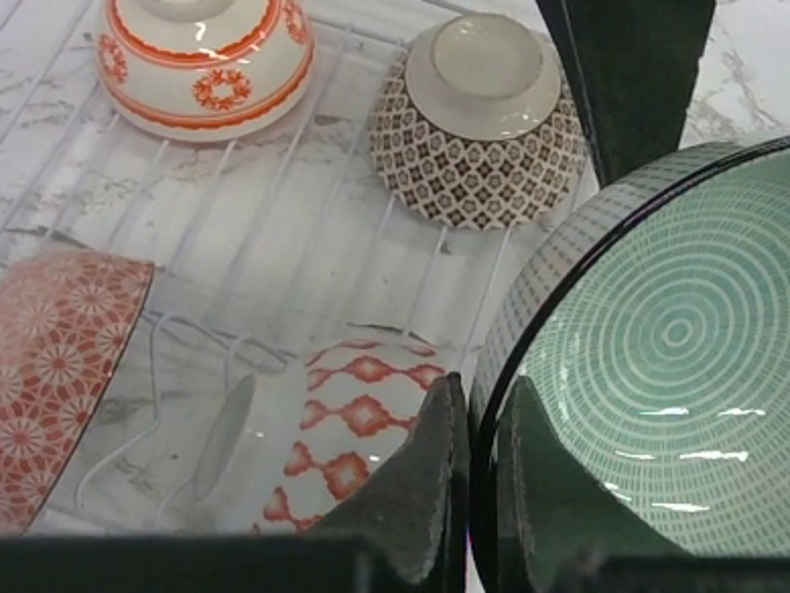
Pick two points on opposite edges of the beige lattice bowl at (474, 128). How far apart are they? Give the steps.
Real size ≈ 10.0 cm
Edges: (436, 27), (506, 226)
Size in the image = √((506 − 436)² + (226 − 27)²) = 211 px
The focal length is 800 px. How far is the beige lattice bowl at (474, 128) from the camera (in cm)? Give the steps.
Depth = focal length × real size ÷ size in the image = 800 × 10.0 ÷ 211 = 37.9 cm
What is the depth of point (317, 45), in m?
0.46
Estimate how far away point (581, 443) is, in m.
0.16
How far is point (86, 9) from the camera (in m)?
0.45
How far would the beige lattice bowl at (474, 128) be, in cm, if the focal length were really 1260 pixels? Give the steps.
Depth = focal length × real size ÷ size in the image = 1260 × 10.0 ÷ 211 = 59.7 cm
